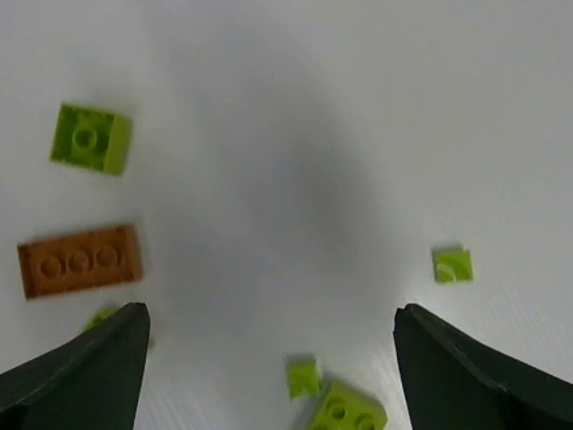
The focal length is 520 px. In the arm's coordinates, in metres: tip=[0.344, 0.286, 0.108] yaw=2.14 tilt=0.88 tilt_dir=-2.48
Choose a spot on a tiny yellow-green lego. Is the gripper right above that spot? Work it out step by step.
Tiny yellow-green lego: at (452, 263)
Spot straight below the gripper: (299, 286)
Offset right in the picture ≈ 0.076 m
Offset up in the picture ≈ 0.012 m
Picture right, in the arm's axes = (cos(yaw), sin(yaw)) = (cos(2.14), sin(2.14)) = (-0.539, 0.842)
Picture up, in the arm's axes = (-sin(yaw), cos(yaw)) = (-0.842, -0.539)
Move = offset right × picture right + offset up × picture up = 0.076 × (-0.539, 0.842) + 0.012 × (-0.842, -0.539) = (-0.051, 0.058) m
Goal = tip + move = (0.344, 0.286) + (-0.051, 0.058) = (0.293, 0.344) m
Distance to move = √((-0.051)² + 0.058²) = 0.077 m
Lined up (within 0.02 m)? 0.077 ≥ 0.02, so no
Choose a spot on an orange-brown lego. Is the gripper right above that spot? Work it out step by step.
Orange-brown lego: at (91, 259)
Spot straight below the gripper: (299, 286)
Offset right in the picture ≈ -0.112 m
Offset up in the picture ≈ 0.014 m
Picture right, in the arm's axes = (cos(yaw), sin(yaw)) = (cos(2.14), sin(2.14)) = (-0.539, 0.842)
Picture up, in the arm's axes = (-sin(yaw), cos(yaw)) = (-0.842, -0.539)
Move = offset right × picture right + offset up × picture up = -0.112 × (-0.539, 0.842) + 0.014 × (-0.842, -0.539) = (0.049, -0.102) m
Goal = tip + move = (0.344, 0.286) + (0.049, -0.102) = (0.393, 0.184) m
Distance to move = √(0.049² + (-0.102)²) = 0.113 m
Lined up (within 0.02 m)? 0.113 ≥ 0.02, so no
